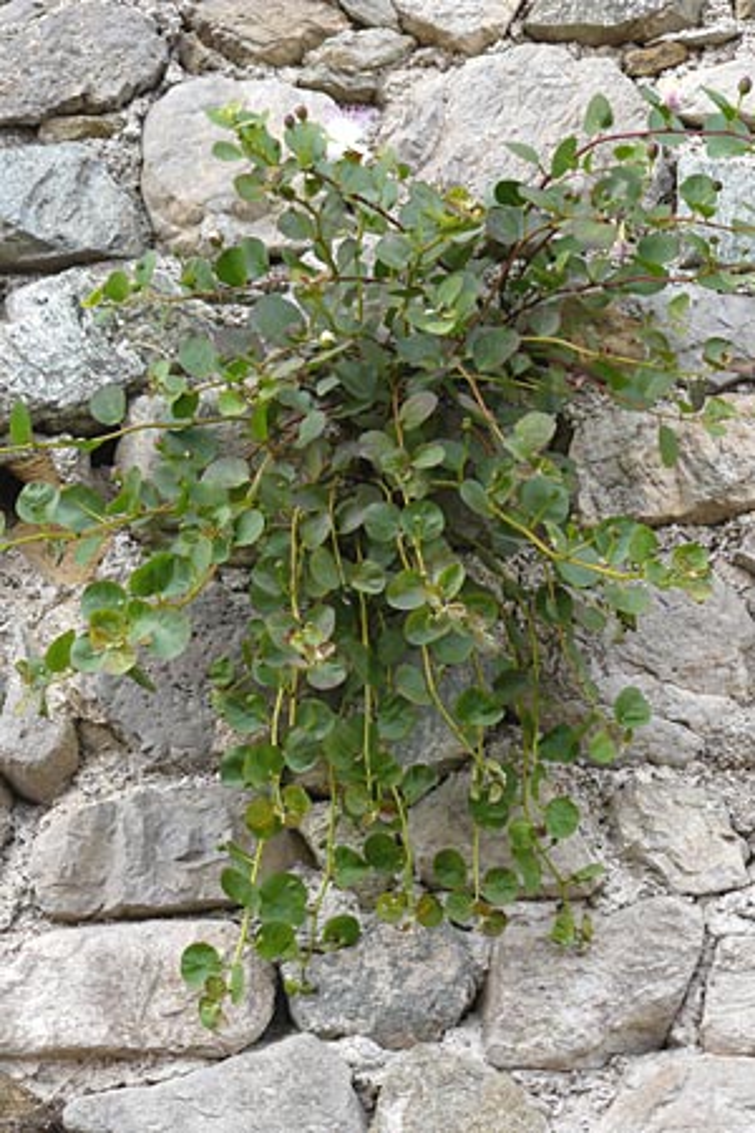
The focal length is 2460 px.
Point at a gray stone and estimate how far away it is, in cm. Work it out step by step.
Pixel: (144, 854)
Edge pixels: (31, 874), (288, 832)
Size in pixels = √((288 − 31)² + (874 − 832)²) = 260 px
Real size ≈ 26.0 cm
Distance from the camera = focal length × real size / size in pixels = 2460 × 26.0 / 260 = 246.0 cm
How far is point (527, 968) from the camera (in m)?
2.414
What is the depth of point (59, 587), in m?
2.577
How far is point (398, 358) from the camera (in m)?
2.398
